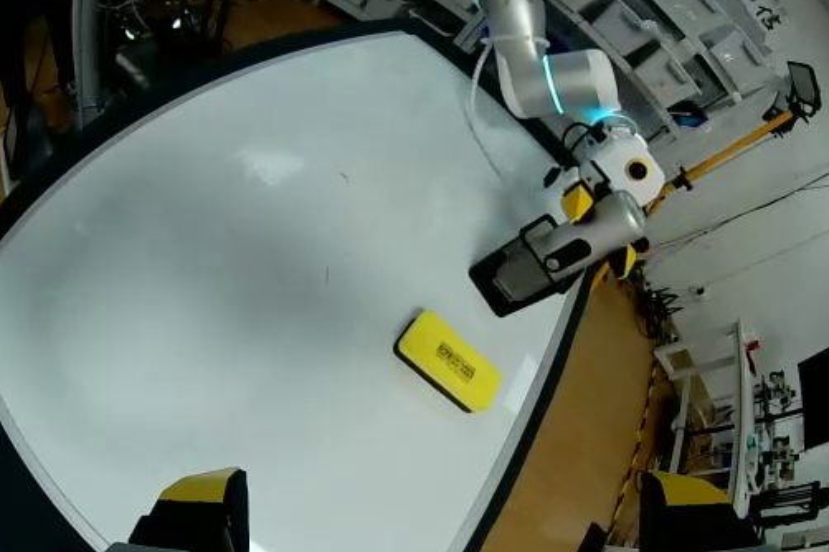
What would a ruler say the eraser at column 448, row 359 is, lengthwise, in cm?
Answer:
Lengthwise, the eraser at column 448, row 359 comes in at around 11.4 cm.
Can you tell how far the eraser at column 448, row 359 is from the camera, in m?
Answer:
From the viewpoint of this photo, the eraser at column 448, row 359 is 0.335 m away.
